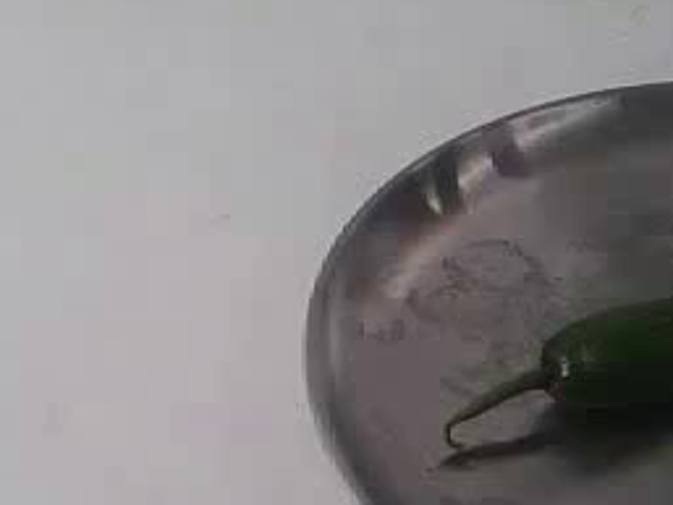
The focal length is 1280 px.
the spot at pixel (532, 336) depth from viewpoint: 14.3in
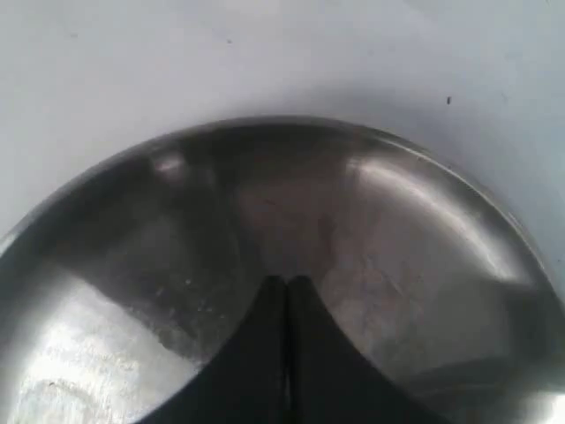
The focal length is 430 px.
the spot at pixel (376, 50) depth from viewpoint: 7.5in
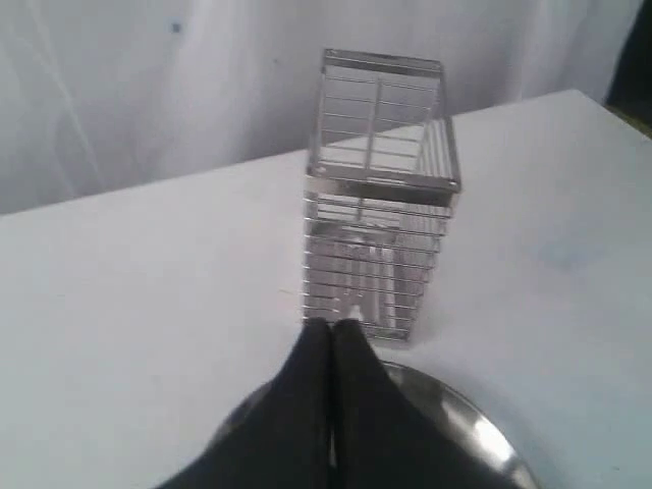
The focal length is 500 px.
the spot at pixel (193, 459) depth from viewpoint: 15.8in
